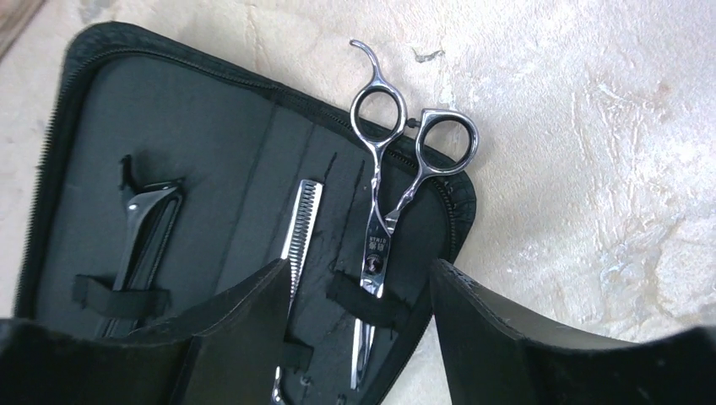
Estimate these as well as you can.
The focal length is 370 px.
the black case at (214, 128) camera distance: 178 millimetres.
distance from fingertips to the scissors: 28 millimetres.
the black case at (214, 128) L-R distance from jaws: 71 millimetres to the left.
